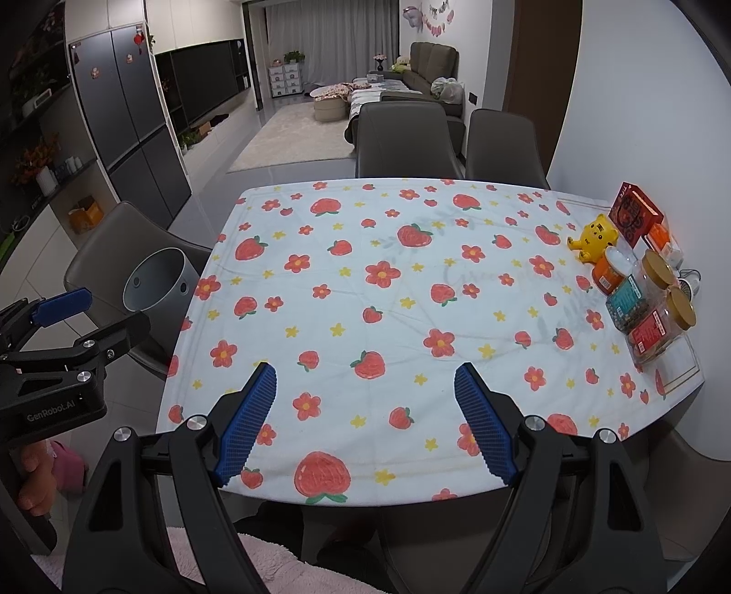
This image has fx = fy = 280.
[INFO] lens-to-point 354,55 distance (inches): 163.2
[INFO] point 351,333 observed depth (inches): 18.4
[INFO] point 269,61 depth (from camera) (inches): 158.9
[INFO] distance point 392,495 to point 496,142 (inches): 52.2
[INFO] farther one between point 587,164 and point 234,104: point 234,104
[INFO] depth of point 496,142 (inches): 40.9
